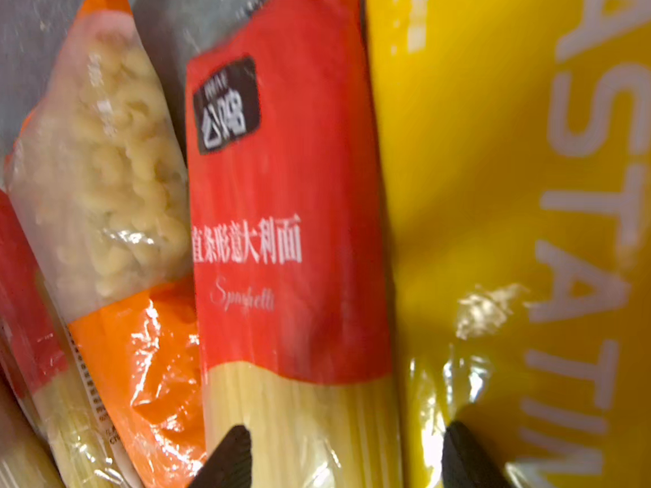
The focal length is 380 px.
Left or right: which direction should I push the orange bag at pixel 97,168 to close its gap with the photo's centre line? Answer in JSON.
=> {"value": "right"}
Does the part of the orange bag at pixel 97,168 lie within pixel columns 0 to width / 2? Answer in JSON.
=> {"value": "yes"}
